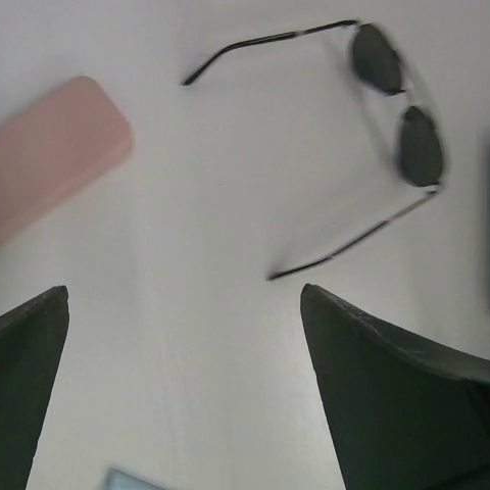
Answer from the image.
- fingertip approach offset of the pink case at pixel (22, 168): 15.1 centimetres
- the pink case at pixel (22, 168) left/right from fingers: 12.1 centimetres to the left
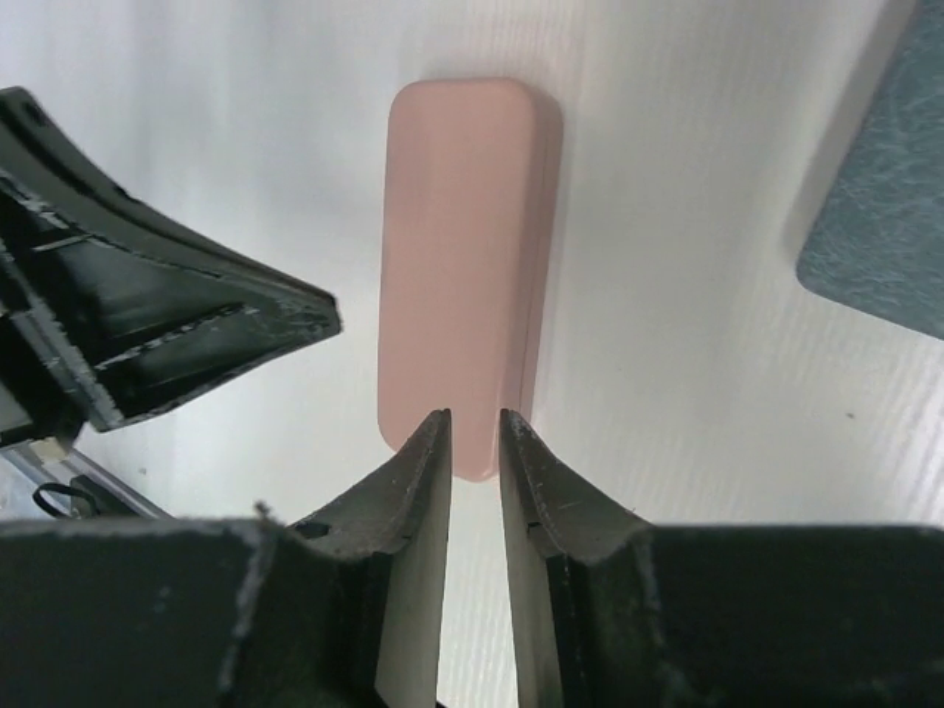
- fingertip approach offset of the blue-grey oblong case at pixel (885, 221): 4.4 centimetres
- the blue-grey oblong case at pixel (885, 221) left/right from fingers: 11.6 centimetres to the right
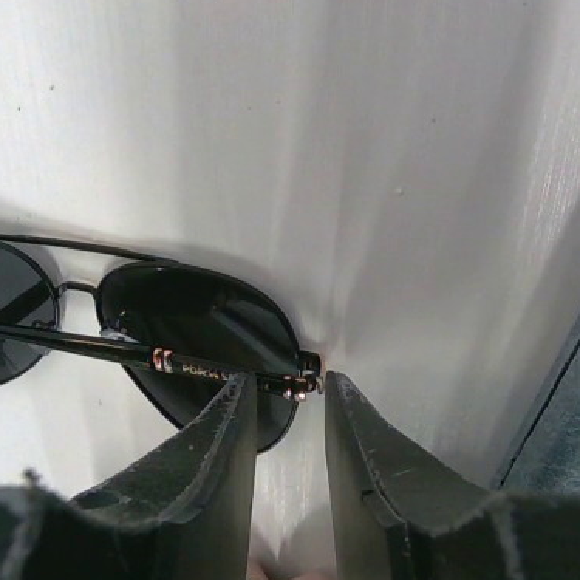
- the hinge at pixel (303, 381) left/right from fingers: 0.6 centimetres to the right
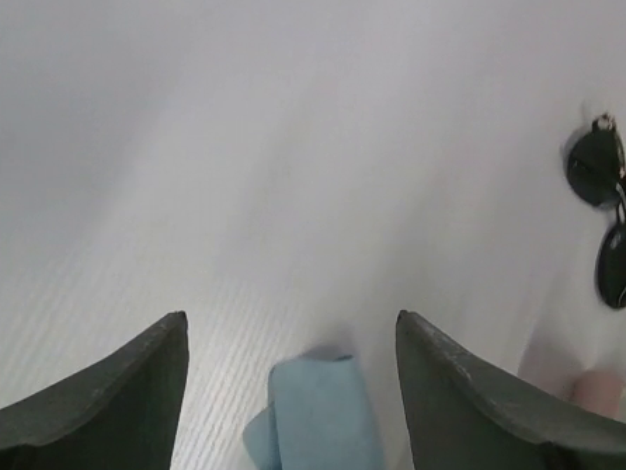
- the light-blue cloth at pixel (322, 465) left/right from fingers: 1.9 centimetres to the right
